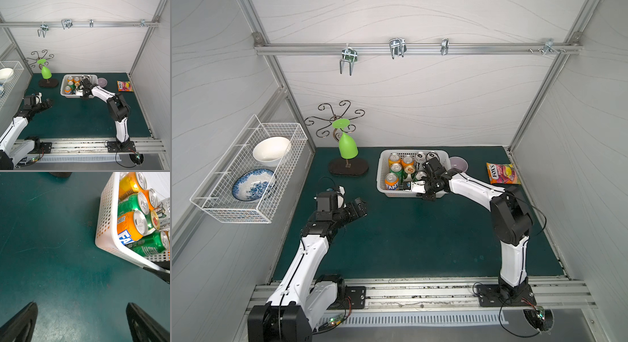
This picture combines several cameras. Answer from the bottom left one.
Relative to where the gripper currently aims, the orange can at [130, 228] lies 10.6 centimetres to the right and 4.1 centimetres up.
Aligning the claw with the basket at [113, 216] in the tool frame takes 6.5 centimetres to the right and 6.5 centimetres up.
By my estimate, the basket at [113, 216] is 19.5 centimetres from the camera.
